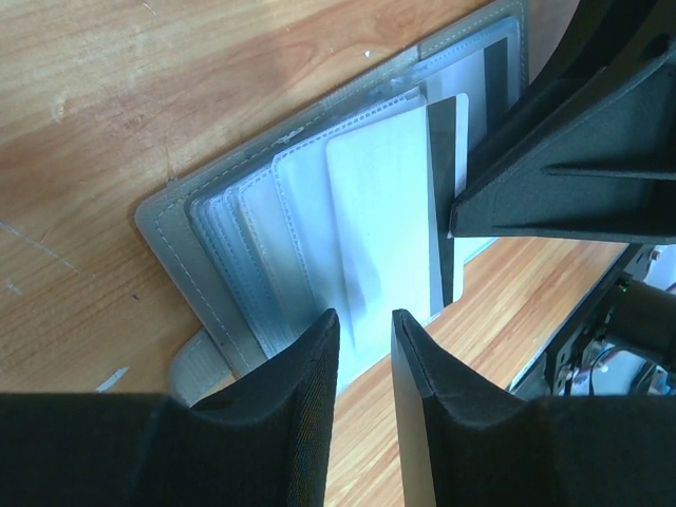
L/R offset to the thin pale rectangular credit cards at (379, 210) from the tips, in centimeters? right by 0.5
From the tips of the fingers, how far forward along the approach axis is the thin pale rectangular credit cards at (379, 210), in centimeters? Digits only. 2.5
